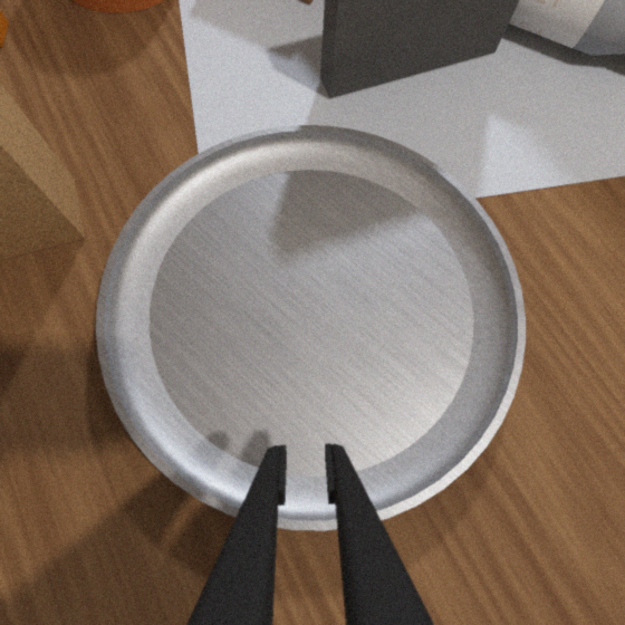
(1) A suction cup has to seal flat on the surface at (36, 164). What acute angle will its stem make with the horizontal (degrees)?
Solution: 0
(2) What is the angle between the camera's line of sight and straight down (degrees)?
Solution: 19
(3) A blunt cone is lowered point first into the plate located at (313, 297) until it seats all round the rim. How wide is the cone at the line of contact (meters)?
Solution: 0.162
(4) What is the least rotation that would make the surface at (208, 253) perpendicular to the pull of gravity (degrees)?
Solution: 0
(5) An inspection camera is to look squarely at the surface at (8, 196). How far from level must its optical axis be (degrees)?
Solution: 0
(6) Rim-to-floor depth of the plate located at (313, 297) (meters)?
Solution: 0.010
